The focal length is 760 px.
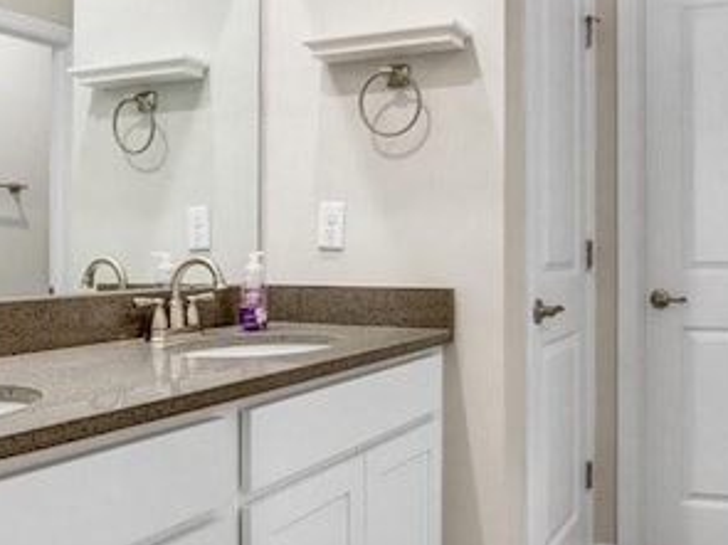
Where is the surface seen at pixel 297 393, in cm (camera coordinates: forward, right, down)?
(140, -10, 21)

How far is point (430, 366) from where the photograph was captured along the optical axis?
1.77 m

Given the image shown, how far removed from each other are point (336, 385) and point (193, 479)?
36 cm

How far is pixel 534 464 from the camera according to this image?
1978 millimetres

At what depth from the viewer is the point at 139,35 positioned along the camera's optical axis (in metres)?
1.95

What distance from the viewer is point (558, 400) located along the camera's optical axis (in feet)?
7.18

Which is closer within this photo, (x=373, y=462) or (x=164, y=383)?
(x=164, y=383)

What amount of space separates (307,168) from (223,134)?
232 mm

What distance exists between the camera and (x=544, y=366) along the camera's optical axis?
2045 millimetres

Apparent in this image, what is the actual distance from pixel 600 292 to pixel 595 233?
0.67 feet

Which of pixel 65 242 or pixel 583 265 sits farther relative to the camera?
pixel 583 265

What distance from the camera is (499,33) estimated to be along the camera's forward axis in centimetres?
176

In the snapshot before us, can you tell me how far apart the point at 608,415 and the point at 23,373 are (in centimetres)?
177

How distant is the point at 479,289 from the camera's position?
1811 mm

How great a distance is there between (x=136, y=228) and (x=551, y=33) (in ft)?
3.93

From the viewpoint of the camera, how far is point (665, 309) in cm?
244

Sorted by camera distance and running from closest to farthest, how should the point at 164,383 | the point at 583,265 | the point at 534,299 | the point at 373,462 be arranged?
the point at 164,383, the point at 373,462, the point at 534,299, the point at 583,265

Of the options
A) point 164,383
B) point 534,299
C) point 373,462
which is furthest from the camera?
point 534,299

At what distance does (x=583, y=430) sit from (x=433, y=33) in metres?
1.38

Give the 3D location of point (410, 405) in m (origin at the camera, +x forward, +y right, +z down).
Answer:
(1.71, 0.11, 0.29)

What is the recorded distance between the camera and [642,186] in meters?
2.43

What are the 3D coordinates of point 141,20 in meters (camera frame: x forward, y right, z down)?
(1.95, -0.51, -0.60)

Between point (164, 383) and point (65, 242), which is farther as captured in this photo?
point (65, 242)
